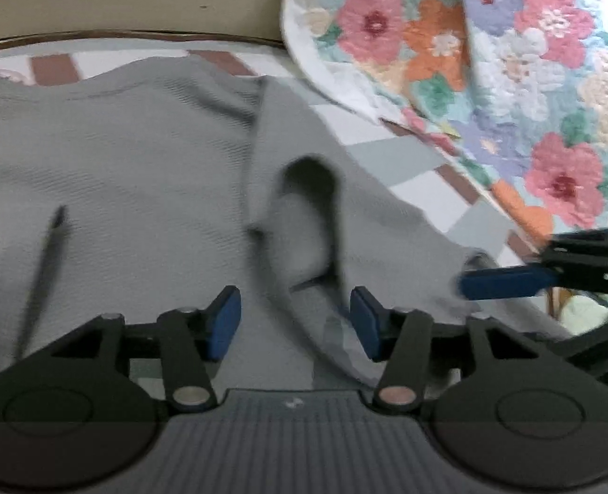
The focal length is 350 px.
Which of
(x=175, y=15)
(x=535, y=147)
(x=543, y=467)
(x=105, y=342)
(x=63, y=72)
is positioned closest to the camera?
(x=543, y=467)

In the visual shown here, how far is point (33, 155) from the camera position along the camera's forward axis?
15.3cm

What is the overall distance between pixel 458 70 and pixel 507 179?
207 millimetres

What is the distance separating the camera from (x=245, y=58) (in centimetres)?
39.7

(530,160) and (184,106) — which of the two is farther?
(530,160)

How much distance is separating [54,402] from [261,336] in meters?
0.112

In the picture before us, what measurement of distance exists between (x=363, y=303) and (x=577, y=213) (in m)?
0.507

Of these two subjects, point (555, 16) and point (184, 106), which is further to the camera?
point (555, 16)

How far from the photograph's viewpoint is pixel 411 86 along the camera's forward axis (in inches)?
20.98

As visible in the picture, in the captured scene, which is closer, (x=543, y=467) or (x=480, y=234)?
(x=543, y=467)

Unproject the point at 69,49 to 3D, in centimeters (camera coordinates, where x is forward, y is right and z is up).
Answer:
(25.0, -23.1, 19.0)

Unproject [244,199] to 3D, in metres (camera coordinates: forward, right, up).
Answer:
(0.208, -0.035, 0.028)

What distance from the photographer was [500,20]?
439 millimetres

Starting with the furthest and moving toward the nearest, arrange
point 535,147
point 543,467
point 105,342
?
point 535,147
point 105,342
point 543,467

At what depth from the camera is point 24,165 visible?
0.146m

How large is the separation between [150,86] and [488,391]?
29.0cm

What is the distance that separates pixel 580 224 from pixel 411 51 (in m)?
0.410

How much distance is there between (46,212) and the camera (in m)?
0.139

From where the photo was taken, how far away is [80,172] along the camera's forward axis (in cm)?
16.5

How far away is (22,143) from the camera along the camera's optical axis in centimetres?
15.4

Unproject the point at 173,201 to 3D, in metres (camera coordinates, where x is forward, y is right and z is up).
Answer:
(0.184, -0.072, 0.025)

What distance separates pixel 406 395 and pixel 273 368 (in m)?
0.100

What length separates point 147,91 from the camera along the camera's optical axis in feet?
0.780
